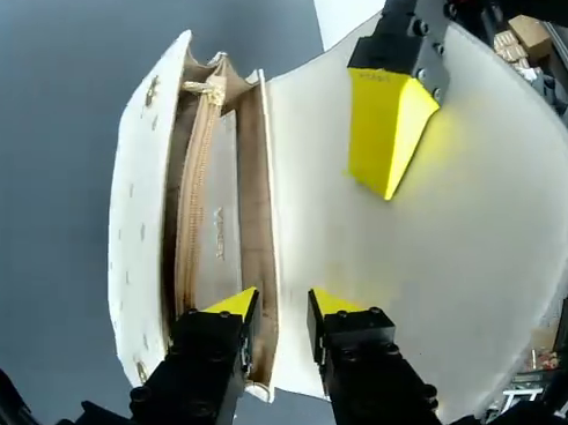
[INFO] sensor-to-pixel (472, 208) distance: 56 mm
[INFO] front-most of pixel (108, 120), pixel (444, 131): pixel (444, 131)
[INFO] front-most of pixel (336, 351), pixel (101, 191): pixel (336, 351)
